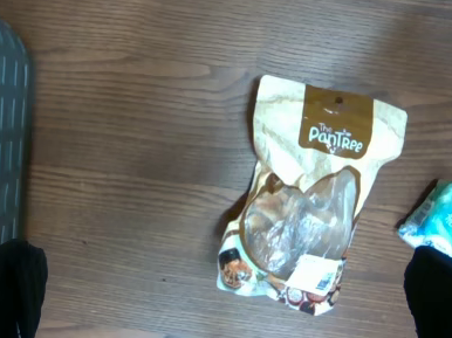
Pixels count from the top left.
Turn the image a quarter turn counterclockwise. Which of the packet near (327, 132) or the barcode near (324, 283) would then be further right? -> the barcode
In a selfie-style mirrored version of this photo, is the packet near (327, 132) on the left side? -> yes
